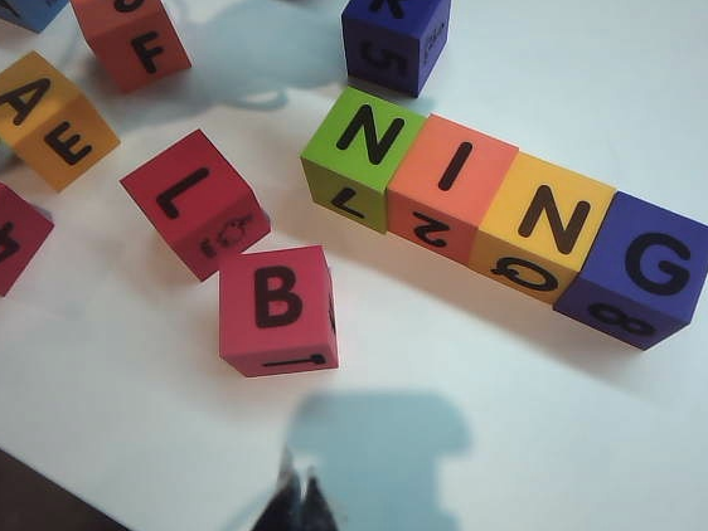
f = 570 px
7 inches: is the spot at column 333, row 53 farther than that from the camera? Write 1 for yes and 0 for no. 1
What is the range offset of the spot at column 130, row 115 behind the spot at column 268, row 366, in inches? 3.6 inches
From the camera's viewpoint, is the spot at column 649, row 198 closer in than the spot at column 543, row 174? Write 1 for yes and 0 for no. 0
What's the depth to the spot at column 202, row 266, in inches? 12.6 inches
